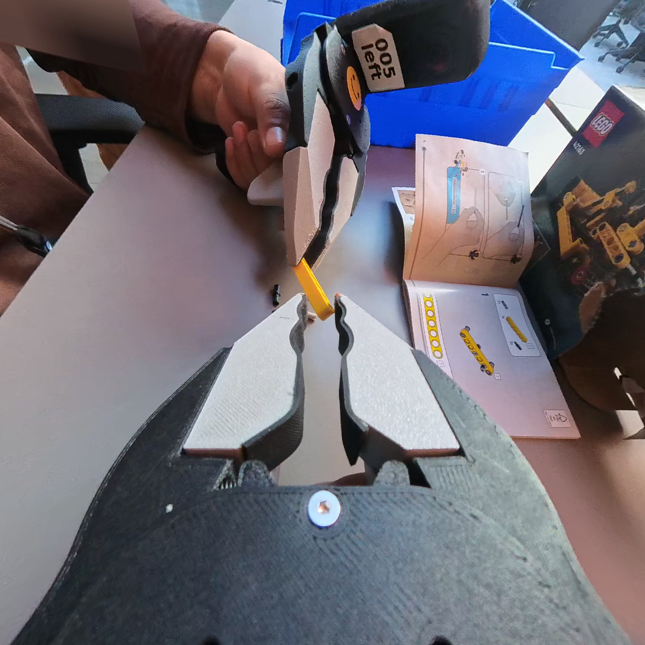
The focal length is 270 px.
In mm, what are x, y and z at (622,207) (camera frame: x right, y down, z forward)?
(180, -69, 162)

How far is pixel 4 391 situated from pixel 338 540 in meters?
0.21

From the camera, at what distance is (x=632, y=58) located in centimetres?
349.6

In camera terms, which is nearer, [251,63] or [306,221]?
[306,221]

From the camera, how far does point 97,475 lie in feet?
0.45

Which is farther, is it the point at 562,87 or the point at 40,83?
the point at 40,83

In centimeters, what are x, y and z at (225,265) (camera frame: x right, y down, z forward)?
(-7.6, -4.5, 21.3)

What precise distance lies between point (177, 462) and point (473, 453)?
6.8cm

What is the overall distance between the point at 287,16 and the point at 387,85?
0.30 metres

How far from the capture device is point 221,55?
21.5 cm

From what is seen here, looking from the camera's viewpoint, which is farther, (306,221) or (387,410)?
(306,221)

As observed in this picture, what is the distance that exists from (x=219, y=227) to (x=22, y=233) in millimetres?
141

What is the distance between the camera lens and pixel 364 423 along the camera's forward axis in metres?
0.07

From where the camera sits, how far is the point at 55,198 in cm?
24.8

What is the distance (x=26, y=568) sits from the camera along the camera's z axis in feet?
0.38

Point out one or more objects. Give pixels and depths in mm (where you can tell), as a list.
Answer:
- blue bin (454, 97): 291 mm
- beam (310, 288)
- open instruction booklet (488, 349): 200 mm

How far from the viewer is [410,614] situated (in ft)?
0.13

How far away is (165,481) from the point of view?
0.06 m
